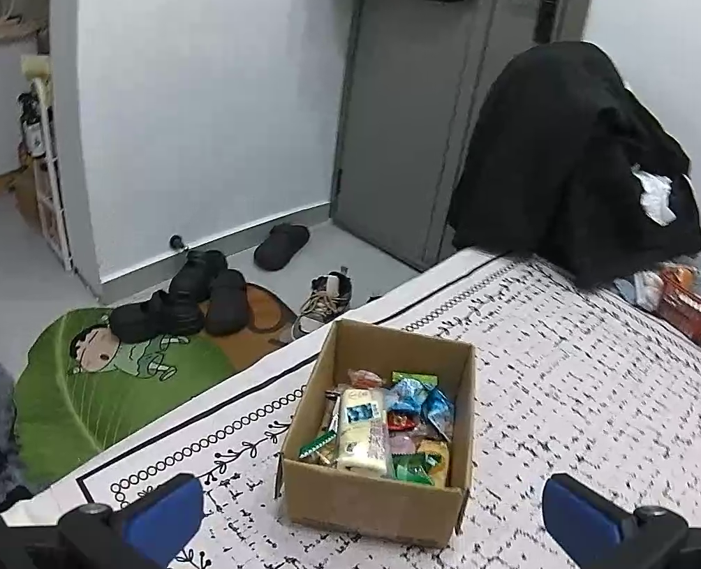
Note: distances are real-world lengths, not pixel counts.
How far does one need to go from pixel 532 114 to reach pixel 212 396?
669mm

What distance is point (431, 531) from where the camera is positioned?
0.403 metres

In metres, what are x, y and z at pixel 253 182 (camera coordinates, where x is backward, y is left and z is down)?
(-1.677, 0.317, -0.340)

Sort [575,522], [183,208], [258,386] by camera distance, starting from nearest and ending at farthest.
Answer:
1. [575,522]
2. [258,386]
3. [183,208]

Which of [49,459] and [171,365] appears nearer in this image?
[49,459]

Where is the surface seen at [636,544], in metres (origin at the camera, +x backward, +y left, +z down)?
(-0.072, -0.050, 0.044)

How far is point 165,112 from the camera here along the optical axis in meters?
1.325

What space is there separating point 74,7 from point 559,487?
1.366m

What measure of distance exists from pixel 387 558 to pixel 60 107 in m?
1.369

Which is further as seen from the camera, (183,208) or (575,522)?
(183,208)

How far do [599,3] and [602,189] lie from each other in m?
0.638

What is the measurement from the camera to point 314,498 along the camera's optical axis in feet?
1.348

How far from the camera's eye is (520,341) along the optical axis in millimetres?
701

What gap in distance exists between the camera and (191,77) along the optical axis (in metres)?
1.332

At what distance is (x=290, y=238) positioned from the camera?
5.734ft

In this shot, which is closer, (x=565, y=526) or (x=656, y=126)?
(x=565, y=526)

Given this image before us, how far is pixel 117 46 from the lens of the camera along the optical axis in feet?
3.706

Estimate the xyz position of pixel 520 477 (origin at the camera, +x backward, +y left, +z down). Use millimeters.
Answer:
(-505, -181, 203)

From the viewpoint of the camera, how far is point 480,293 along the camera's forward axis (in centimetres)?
78.4

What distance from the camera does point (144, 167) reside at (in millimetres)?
1359

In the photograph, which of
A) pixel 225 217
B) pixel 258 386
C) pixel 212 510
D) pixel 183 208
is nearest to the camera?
pixel 212 510

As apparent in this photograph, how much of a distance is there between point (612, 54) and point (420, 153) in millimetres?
703

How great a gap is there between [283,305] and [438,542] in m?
1.135
